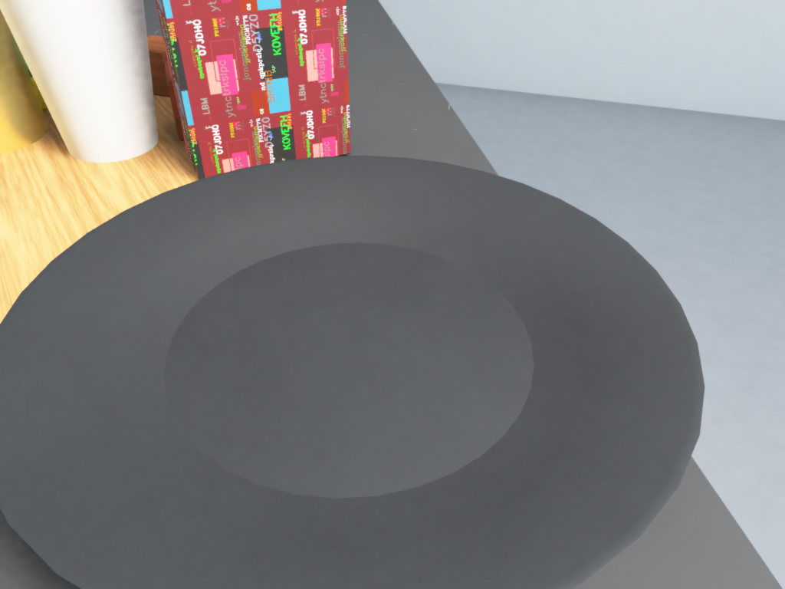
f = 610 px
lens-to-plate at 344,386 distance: 218 mm.
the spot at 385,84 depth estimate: 485 mm.
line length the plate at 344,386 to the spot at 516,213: 125 mm.
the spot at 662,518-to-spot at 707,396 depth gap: 1262 mm.
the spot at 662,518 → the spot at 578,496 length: 37 mm.
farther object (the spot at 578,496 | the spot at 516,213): The spot at 516,213.
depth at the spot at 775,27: 2609 mm.
